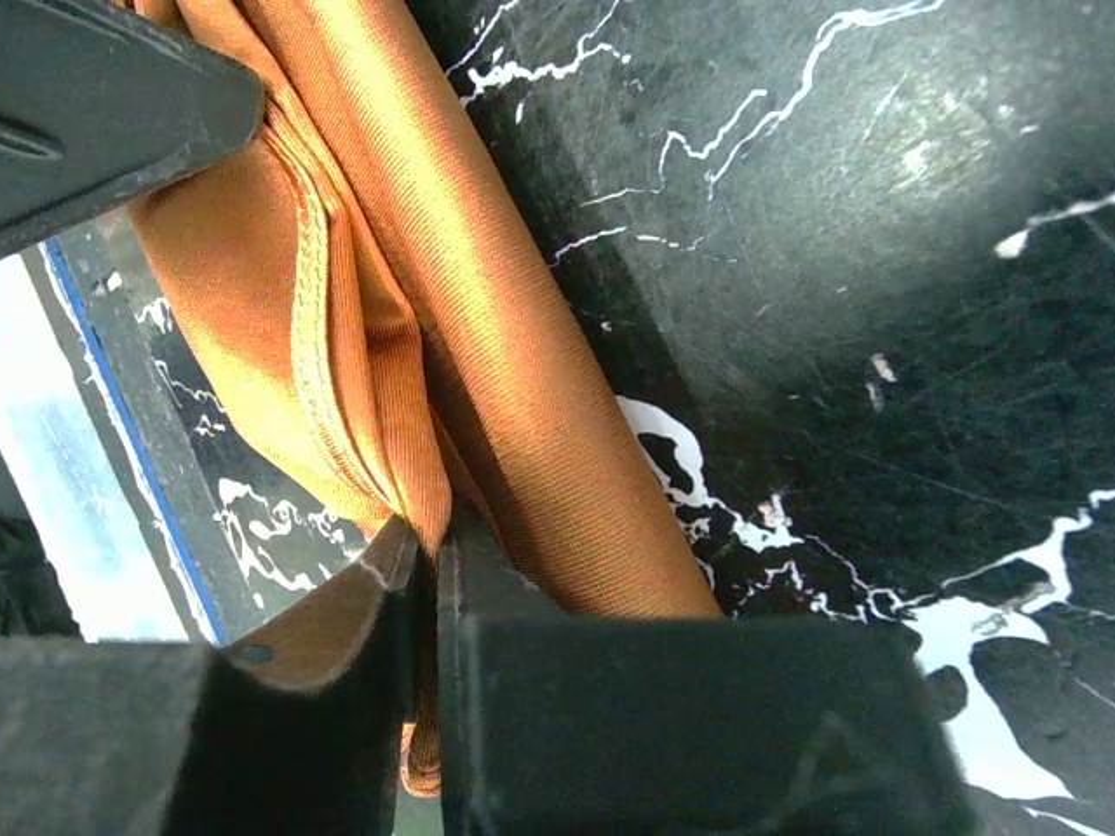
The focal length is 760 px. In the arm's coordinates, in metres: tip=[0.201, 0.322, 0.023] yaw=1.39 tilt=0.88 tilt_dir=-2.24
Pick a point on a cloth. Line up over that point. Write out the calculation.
Cloth: pixel (377, 323)
Going straight down, the gripper lands at: (467, 496)
Gap right in the picture ≈ -0.003 m
Gap up in the picture ≈ 0.042 m
Picture right, in the arm's axes = (cos(yaw), sin(yaw)) = (cos(1.39), sin(1.39)) = (0.180, 0.984)
Picture up, in the arm's axes = (-sin(yaw), cos(yaw)) = (-0.984, 0.180)
Move = gap right × picture right + gap up × picture up = -0.003 × (0.180, 0.984) + 0.042 × (-0.984, 0.180) = (-0.042, 0.005) m
Target = tip + move = (0.201, 0.322) + (-0.042, 0.005) = (0.159, 0.327) m
Length of the move = √((-0.042)² + 0.005²) = 0.042 m
Already lined up (within 0.02 m)? 0.042 ≥ 0.02, so no
